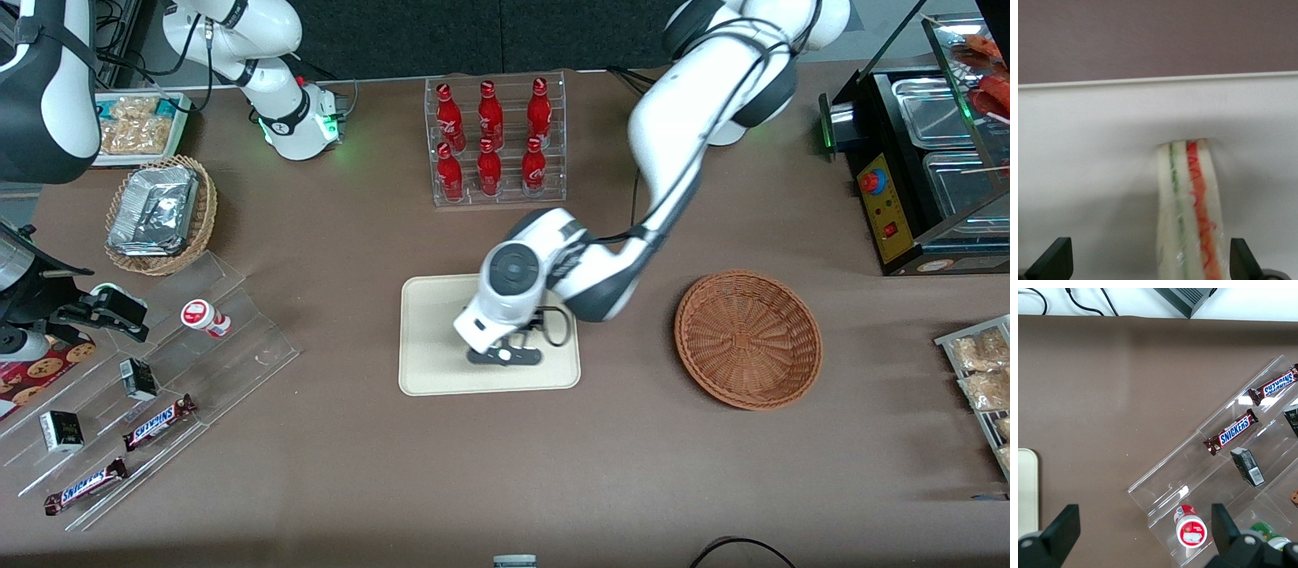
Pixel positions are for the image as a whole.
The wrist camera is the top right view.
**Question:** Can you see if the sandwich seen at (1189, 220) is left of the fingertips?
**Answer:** No.

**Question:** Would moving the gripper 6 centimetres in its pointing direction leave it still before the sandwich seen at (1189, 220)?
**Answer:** No.

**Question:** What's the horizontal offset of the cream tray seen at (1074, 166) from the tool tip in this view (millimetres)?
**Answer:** 84 millimetres to the left.

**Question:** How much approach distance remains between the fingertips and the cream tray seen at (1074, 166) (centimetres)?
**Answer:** 10.5 centimetres.

